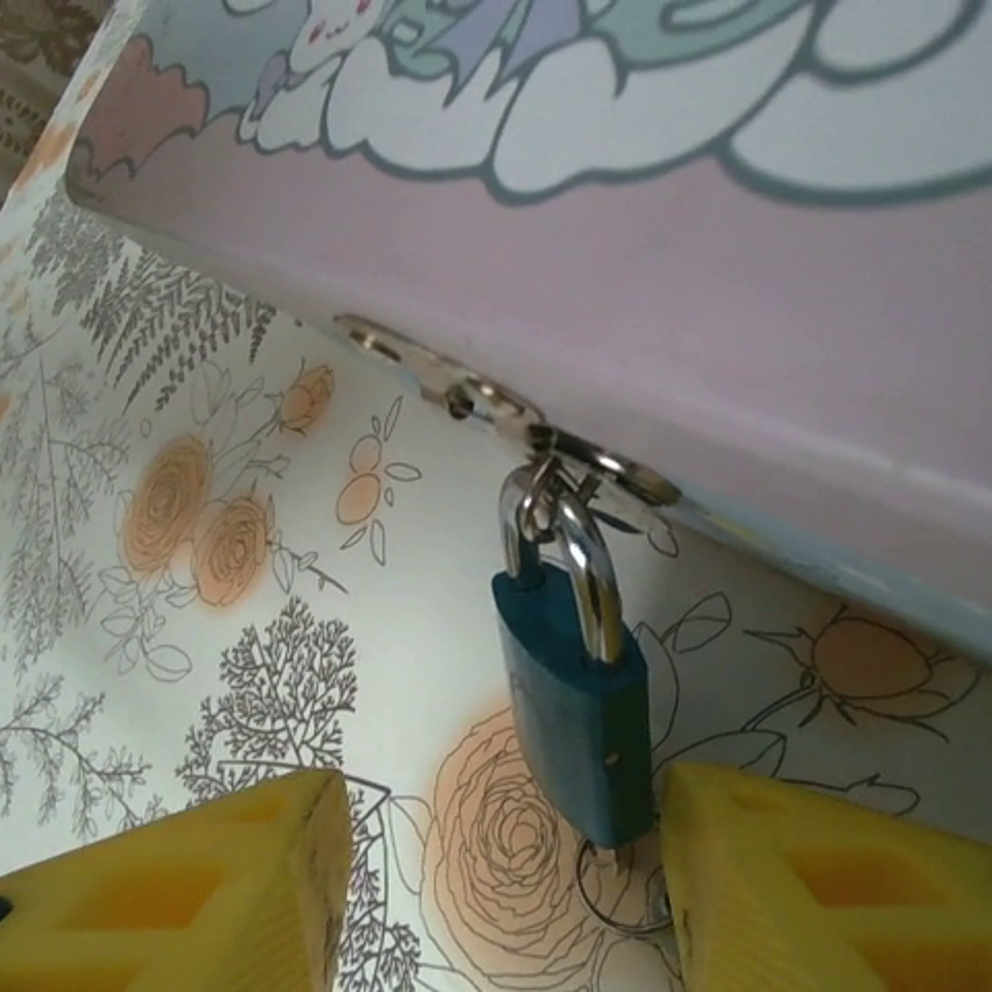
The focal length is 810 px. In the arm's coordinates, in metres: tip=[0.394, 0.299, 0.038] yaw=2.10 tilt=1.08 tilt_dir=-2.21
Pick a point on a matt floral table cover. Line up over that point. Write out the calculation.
Matt floral table cover: pixel (141, 519)
Spot straight below the gripper: (540, 808)
Error right in the picture: about -0.139 m
Error up in the picture: about 0.091 m
Picture right, in the arm's axes = (cos(yaw), sin(yaw)) = (cos(2.10), sin(2.10)) = (-0.505, 0.863)
Picture up, in the arm's axes = (-sin(yaw), cos(yaw)) = (-0.863, -0.505)
Move = error right * picture right + error up * picture up = -0.139 * (-0.505, 0.863) + 0.091 * (-0.863, -0.505) = (-0.008, -0.166) m
Goal = tip + move = (0.394, 0.299) + (-0.008, -0.166) = (0.386, 0.133) m
Distance to move = sqrt((-0.008)^2 + (-0.166)^2) = 0.166 m
Lined up already (within 0.02 m)? 0.166 >= 0.02, so no
